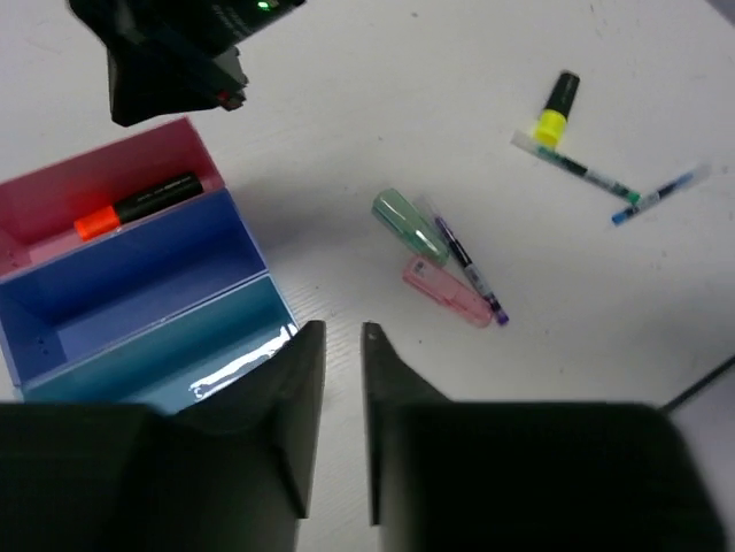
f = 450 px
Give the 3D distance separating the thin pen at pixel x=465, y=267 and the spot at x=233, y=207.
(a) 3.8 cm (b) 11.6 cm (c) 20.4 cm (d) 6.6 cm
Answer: (c)
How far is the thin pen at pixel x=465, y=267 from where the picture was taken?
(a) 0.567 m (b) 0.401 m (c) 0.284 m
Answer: (b)
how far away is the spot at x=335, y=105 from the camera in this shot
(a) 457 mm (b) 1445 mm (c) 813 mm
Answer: (a)
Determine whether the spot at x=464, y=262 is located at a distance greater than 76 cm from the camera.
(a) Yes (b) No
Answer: (b)
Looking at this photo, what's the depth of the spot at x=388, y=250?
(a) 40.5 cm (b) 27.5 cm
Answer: (a)
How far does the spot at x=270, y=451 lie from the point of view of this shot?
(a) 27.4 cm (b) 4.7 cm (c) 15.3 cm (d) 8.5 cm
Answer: (d)
